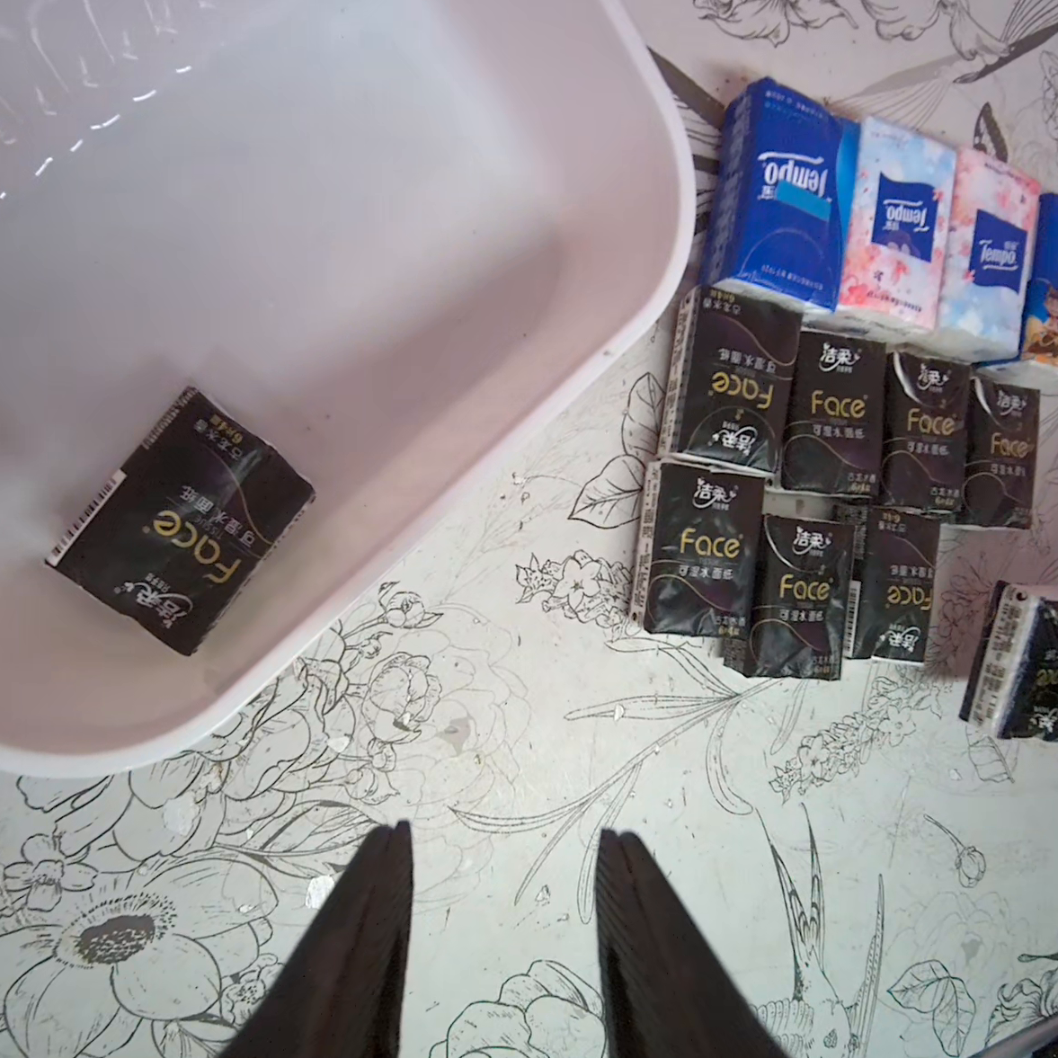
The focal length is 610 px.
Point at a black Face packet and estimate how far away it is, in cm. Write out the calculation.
Location: (731, 368)
Edge pixels: (670, 370), (788, 389)
Span in the image = sqrt((788 - 670)**2 + (389 - 370)**2) = 120 px
Real span ~ 4.7 cm
Distance from the camera = focal length * real span / span in the image = 610 * 4.7 / 120 = 23.9 cm
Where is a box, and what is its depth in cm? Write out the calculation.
Location: (785, 188)
Edge pixels: (718, 184), (849, 204)
Span in the image = sqrt((849 - 718)**2 + (204 - 184)**2) = 133 px
Real span ~ 5.2 cm
Distance from the camera = focal length * real span / span in the image = 610 * 5.2 / 133 = 23.8 cm
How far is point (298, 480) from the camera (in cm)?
19.0
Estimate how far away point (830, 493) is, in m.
0.251
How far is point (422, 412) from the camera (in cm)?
22.3
